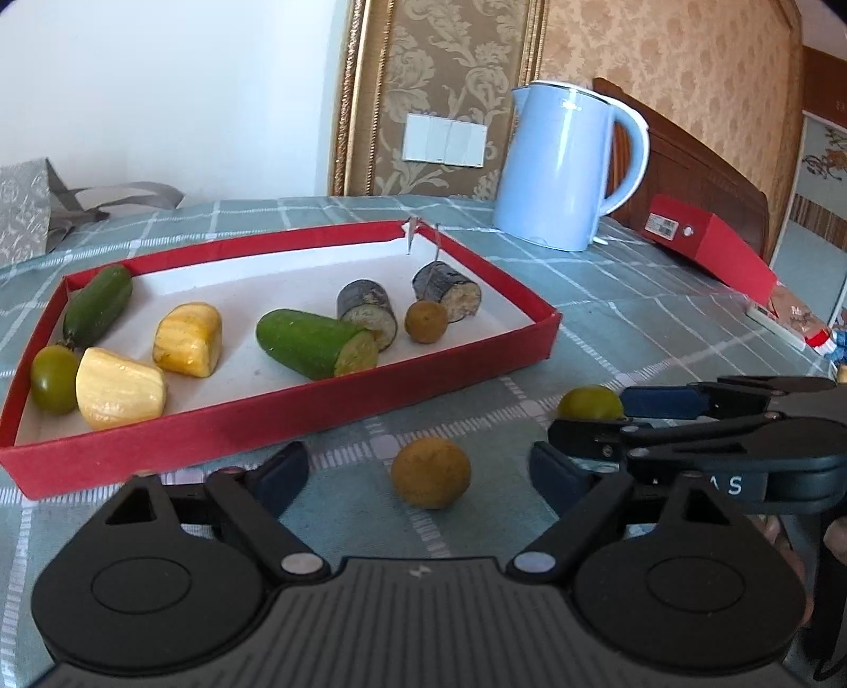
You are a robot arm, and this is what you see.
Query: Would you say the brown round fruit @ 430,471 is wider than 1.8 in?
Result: no
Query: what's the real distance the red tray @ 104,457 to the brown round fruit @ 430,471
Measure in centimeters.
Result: 13.0 cm
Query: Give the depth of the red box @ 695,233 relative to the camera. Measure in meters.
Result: 0.552 m
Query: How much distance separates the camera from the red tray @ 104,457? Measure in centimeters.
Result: 11.4 cm
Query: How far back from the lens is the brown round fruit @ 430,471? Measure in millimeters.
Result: 143 mm
